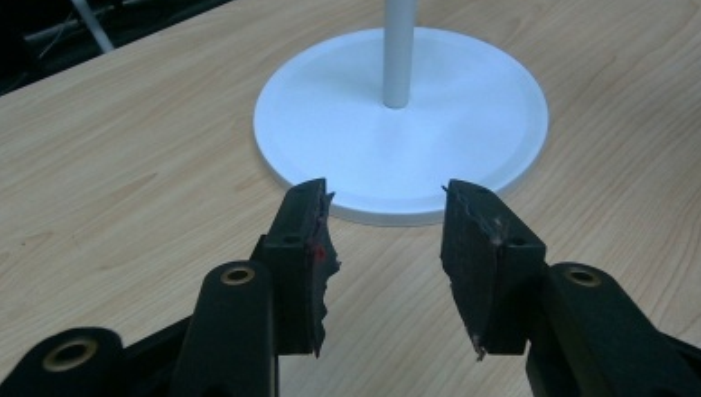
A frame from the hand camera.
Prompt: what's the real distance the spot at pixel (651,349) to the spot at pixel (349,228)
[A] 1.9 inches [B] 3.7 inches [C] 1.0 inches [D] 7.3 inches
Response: D

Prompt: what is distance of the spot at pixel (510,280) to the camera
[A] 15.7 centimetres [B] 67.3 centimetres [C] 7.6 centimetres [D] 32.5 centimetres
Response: C

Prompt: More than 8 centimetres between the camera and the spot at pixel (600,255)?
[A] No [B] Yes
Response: B

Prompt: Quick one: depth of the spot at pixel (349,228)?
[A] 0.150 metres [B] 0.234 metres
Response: B

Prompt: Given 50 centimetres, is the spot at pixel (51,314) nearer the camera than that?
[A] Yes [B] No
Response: A

